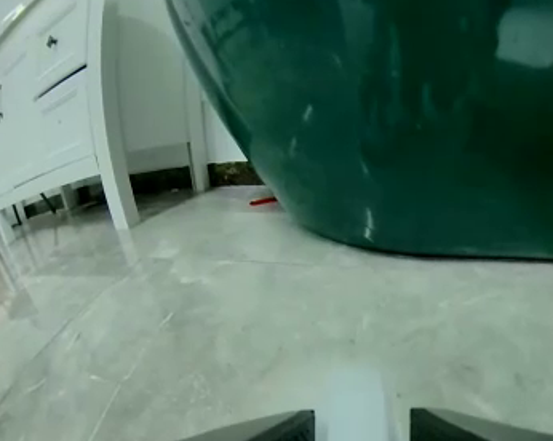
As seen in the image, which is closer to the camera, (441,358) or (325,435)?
(325,435)

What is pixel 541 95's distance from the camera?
0.165 meters

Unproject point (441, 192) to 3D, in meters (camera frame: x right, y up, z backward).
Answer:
(0.201, 0.047, -0.263)

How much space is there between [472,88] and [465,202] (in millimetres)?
142

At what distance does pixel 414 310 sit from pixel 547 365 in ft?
0.504

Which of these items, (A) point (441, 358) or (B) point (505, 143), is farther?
(B) point (505, 143)

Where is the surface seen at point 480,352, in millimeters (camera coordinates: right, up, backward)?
(180, -113, -142)

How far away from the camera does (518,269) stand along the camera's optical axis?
0.262m

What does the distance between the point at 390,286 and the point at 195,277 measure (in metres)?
0.265

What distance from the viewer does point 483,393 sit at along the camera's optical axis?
0.104 meters

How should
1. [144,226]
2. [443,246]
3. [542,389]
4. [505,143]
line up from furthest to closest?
[144,226] → [443,246] → [505,143] → [542,389]

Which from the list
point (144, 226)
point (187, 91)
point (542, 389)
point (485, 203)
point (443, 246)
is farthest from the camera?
point (187, 91)

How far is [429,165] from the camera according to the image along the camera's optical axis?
0.832 feet

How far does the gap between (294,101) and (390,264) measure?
0.247m

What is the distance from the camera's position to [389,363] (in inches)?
6.22

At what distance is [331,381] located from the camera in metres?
0.155

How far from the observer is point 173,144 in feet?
2.867

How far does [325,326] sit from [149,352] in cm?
17.7

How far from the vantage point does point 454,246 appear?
0.294 metres

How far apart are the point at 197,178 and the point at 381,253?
0.827m

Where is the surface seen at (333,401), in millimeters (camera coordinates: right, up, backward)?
(33, -128, -138)

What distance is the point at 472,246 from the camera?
285 mm

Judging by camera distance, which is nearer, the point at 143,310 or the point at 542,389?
the point at 542,389
